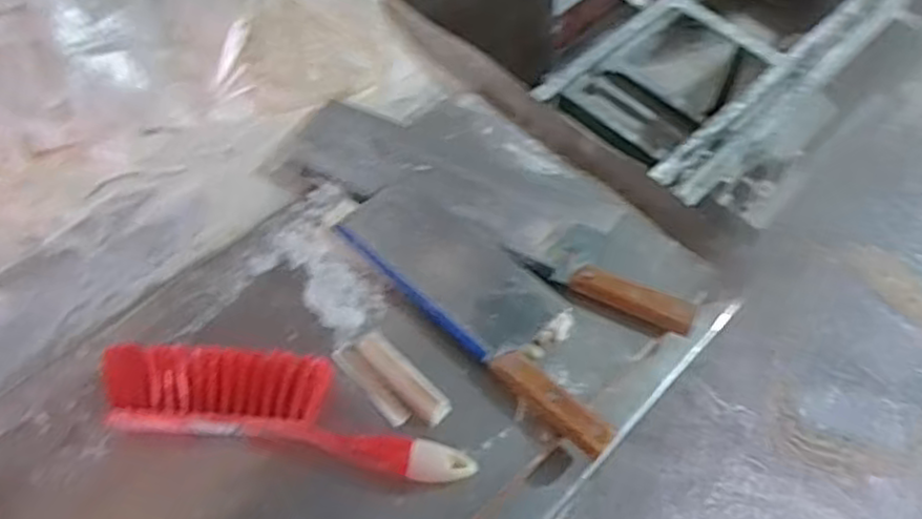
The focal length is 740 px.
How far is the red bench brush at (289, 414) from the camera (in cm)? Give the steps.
Edge pixels: (106, 395), (477, 463)
Real span across the view ≈ 30.7 cm
Apparent span = √((477 − 106)² + (463 − 395)²) = 377 px
Depth = focal length × real span ÷ apparent span = 740 × 30.7 ÷ 377 = 60.3 cm
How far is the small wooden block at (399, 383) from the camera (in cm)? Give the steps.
Edge pixels: (360, 338), (444, 418)
Real span across the view ≈ 9.7 cm
Apparent span = √((444 − 360)² + (418 − 338)²) = 116 px
Depth = focal length × real span ÷ apparent span = 740 × 9.7 ÷ 116 = 61.9 cm
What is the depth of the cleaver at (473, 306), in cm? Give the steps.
Edge pixels: (360, 203), (614, 433)
Real span across the view ≈ 31.2 cm
Apparent span = √((614 − 360)² + (433 − 203)²) = 343 px
Depth = focal length × real span ÷ apparent span = 740 × 31.2 ÷ 343 = 67.3 cm
